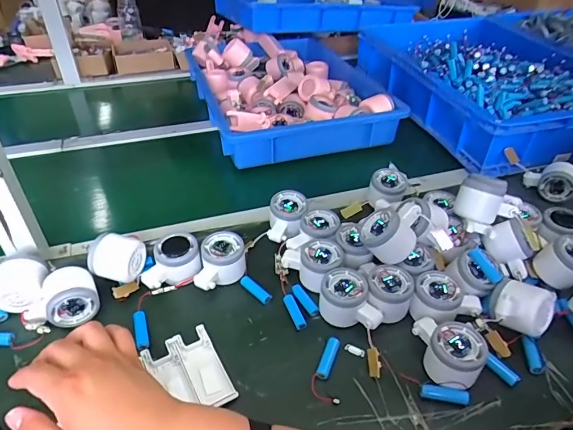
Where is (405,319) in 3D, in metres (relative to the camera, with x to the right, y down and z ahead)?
(0.152, 0.134, 0.532)

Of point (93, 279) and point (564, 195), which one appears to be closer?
point (93, 279)

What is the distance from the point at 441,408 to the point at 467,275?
0.540 ft

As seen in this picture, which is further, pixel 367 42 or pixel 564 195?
pixel 367 42

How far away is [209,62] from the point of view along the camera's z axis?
39.82 inches

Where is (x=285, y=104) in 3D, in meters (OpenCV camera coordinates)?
(-0.003, -0.234, 0.884)

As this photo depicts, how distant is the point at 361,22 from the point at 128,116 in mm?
741

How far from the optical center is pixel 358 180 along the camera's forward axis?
880 millimetres

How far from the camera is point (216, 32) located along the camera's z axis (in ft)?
4.01

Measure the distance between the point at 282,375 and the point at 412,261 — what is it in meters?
0.23

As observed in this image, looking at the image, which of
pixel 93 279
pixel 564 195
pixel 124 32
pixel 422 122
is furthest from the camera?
pixel 124 32

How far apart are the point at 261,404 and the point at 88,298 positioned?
0.812 feet

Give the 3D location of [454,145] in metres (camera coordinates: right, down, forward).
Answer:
(0.329, -0.136, 0.817)

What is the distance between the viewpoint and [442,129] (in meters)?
0.84

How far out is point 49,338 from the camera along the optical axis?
1.653ft

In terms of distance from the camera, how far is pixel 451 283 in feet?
1.70

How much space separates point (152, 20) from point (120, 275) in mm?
1226

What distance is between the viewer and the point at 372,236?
1.744ft

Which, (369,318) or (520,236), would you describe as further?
(520,236)

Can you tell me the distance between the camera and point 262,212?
667 mm

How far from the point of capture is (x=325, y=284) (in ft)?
1.70

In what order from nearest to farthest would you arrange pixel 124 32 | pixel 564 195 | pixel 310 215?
pixel 310 215
pixel 564 195
pixel 124 32

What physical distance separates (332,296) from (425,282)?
11.9 centimetres
